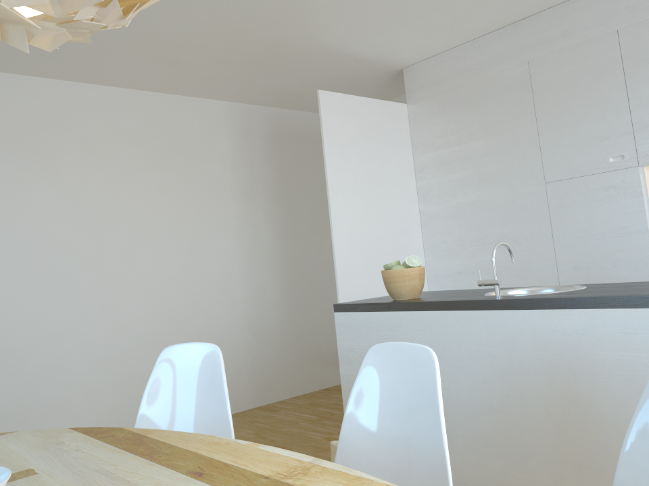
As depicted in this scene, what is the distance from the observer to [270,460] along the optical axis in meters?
1.34

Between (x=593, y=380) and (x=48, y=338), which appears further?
(x=48, y=338)

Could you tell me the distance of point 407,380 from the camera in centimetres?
168

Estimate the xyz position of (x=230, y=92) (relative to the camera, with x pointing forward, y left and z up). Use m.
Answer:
(5.06, 0.80, 1.30)

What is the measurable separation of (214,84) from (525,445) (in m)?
3.68

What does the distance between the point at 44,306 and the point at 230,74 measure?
217 cm

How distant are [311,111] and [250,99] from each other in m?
0.82

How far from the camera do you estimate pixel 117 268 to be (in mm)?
4545

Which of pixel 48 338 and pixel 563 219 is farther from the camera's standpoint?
pixel 48 338

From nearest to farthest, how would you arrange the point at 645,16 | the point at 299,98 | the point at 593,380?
the point at 593,380, the point at 645,16, the point at 299,98

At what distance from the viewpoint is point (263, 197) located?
216 inches

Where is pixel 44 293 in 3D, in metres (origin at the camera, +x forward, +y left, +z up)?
(4.19, 1.95, -0.35)

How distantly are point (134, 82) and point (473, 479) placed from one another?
371cm

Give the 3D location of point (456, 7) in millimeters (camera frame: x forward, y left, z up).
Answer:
(3735, -847, 1511)

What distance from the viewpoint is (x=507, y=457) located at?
2.27m

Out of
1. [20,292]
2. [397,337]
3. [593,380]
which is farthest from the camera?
[20,292]

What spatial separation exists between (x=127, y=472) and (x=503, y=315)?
4.70 feet

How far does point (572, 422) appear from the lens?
81.6 inches

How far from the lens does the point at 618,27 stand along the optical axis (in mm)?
3572

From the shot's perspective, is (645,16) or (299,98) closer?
(645,16)

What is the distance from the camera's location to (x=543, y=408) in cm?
215

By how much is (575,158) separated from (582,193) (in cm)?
23

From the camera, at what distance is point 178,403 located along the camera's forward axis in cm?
224
